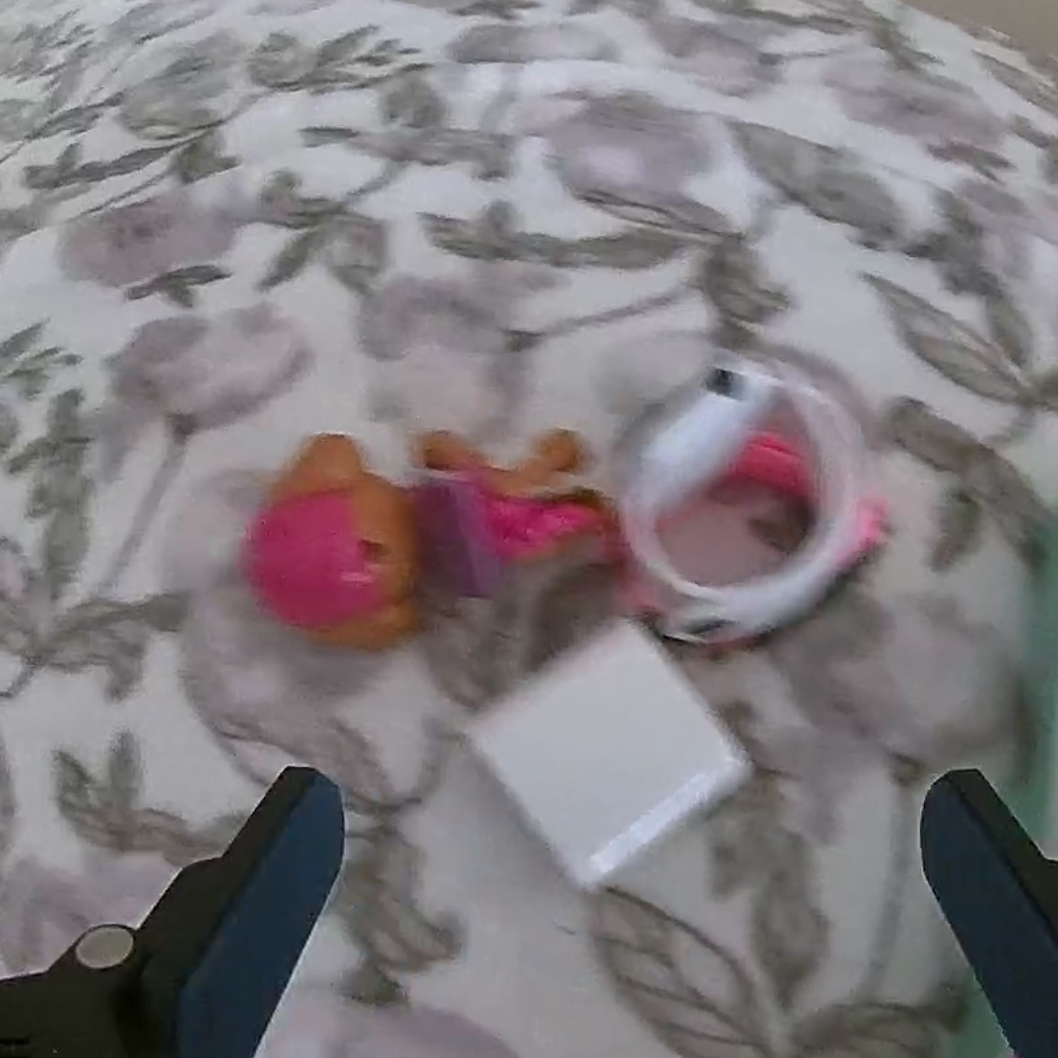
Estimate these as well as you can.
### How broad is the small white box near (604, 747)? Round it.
I'd estimate 4 centimetres.

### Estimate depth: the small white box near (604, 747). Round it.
Looks like 16 centimetres.

